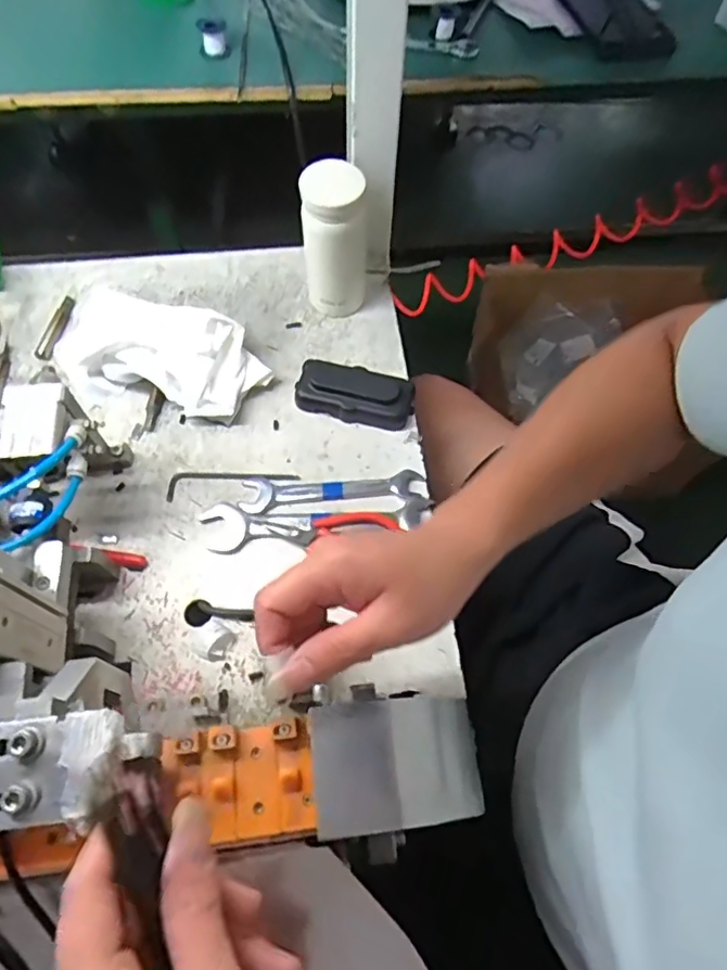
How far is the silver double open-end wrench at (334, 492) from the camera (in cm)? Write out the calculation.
Edges: (242, 508), (425, 497)
Actual size across the line of sight ≈ 15.9 cm
Apparent size = √((425 − 242)² + (508 − 497)²) = 183 px
Focal length ≈ 610 px
Distance = focal length × actual size / apparent size = 610 × 15.9 / 183 = 53.0 cm
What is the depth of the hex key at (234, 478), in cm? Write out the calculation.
Edges: (165, 499), (298, 475)
Actual size across the line of sight ≈ 11.9 cm
Apparent size = √((298 − 165)² + (499 − 475)²) = 135 px
Distance = focal length × actual size / apparent size = 610 × 11.9 / 135 = 53.8 cm
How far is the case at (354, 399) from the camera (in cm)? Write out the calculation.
Edges: (295, 384), (413, 407)
Actual size across the line of sight ≈ 11.1 cm
Apparent size = √((413 − 295)² + (407 − 384)²) = 120 px
Distance = focal length × actual size / apparent size = 610 × 11.1 / 120 = 56.4 cm
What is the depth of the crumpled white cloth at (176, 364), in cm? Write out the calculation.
Edges: (54, 351), (273, 378)
Actual size across the line of sight ≈ 20.2 cm
Apparent size = √((273 − 54)² + (378 − 351)²) = 221 px
Distance = focal length × actual size / apparent size = 610 × 20.2 / 221 = 55.8 cm
